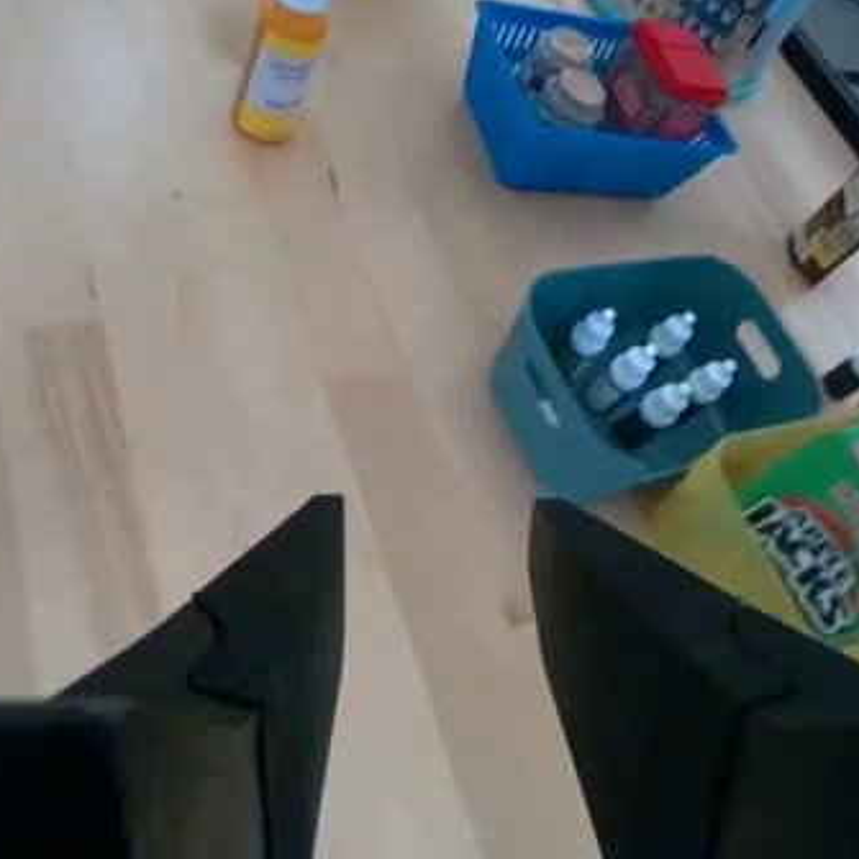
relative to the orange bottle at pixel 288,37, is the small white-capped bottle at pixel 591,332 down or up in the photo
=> Down.
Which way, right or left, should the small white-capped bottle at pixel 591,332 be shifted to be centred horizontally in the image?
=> Left.
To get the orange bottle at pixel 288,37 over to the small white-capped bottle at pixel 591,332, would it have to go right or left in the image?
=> Right.
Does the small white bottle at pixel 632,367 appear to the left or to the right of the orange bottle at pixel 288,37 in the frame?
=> Right.
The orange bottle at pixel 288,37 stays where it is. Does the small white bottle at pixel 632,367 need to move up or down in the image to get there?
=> Up.
